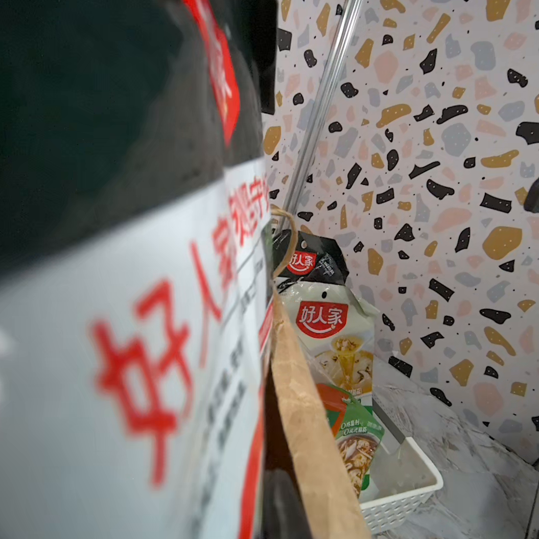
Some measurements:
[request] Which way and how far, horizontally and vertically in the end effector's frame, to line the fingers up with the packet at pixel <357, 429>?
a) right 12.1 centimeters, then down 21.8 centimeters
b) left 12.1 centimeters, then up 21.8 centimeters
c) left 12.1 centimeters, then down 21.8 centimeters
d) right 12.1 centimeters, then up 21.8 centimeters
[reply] a) right 12.1 centimeters, then down 21.8 centimeters
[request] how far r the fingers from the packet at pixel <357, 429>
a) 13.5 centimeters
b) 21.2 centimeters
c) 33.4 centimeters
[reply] c) 33.4 centimeters
